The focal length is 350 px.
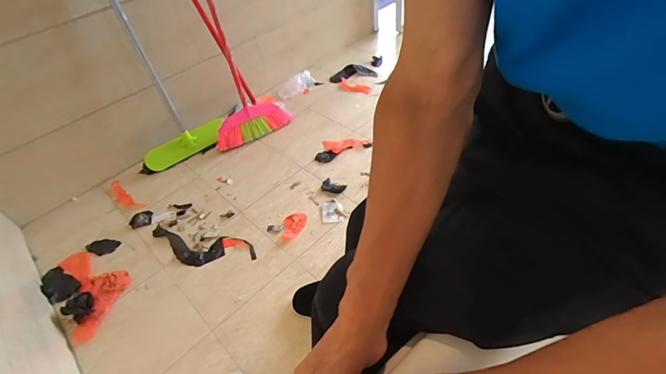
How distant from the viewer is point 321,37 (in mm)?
1897

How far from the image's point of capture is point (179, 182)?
1.32 m

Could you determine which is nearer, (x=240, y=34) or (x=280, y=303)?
(x=280, y=303)

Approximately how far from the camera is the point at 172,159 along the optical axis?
4.526 feet

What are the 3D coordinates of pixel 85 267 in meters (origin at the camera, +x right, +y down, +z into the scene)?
(-0.714, 0.233, 1.017)

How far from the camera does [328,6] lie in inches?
73.22

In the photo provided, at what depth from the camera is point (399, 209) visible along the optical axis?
30.8cm

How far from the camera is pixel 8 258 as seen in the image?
93.7cm

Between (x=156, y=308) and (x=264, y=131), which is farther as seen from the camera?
(x=264, y=131)

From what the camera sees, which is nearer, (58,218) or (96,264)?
(96,264)

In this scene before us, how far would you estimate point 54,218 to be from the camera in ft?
3.74

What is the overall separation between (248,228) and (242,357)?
41.6 cm

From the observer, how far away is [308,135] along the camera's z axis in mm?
1519

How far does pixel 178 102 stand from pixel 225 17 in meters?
0.38

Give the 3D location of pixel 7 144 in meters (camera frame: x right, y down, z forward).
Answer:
(-0.854, -0.111, 0.927)

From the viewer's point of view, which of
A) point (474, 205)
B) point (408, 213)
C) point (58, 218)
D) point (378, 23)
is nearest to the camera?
point (408, 213)

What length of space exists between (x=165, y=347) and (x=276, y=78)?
127.9 cm

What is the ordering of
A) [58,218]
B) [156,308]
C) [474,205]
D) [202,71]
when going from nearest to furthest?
[474,205] < [156,308] < [58,218] < [202,71]

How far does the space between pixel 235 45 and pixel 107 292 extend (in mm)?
1034

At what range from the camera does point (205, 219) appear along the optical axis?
119.7cm

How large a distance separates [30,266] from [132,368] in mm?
440

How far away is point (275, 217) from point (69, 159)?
0.68 m

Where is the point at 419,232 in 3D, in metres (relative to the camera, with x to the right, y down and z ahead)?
(0.078, 0.041, 0.320)
